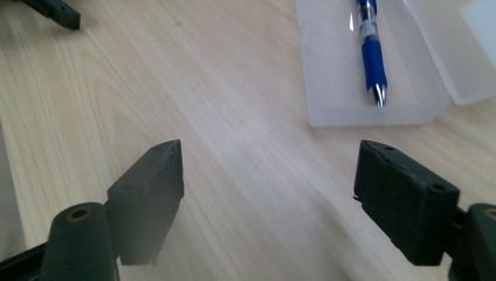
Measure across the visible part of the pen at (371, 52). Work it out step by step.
Physical size ≈ 1.2 cm
Opposite edges: (362, 54), (381, 52)
Size in pixels = √((381 - 362)² + (54 - 52)²) = 19 px
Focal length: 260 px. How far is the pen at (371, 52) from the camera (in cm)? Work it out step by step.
Distance = focal length · physical size / size in pixels = 260 · 1.2 / 19 = 16.4 cm
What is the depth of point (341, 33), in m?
0.192
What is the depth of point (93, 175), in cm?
15.1
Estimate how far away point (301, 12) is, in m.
0.209
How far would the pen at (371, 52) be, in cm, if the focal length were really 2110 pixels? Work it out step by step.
Distance = focal length · physical size / size in pixels = 2110 · 1.2 / 19 = 133.3 cm
